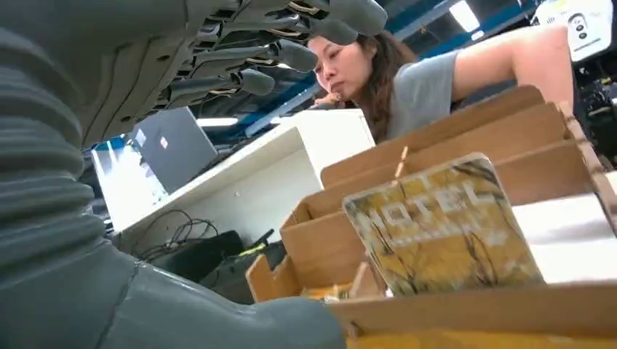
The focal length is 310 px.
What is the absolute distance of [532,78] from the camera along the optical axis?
506mm

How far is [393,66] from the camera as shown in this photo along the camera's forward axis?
0.694m

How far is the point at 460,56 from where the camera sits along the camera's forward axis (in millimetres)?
586

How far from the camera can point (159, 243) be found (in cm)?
100.0

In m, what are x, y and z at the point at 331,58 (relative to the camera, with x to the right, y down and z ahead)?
(0.034, -0.274, 0.705)

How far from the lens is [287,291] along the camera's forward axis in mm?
237

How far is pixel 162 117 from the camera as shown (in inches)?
25.61

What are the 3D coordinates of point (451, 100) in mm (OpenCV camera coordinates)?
(266, -157, 614)

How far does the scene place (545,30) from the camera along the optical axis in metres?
0.498

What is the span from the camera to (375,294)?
15.0cm

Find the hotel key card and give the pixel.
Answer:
(444, 226)
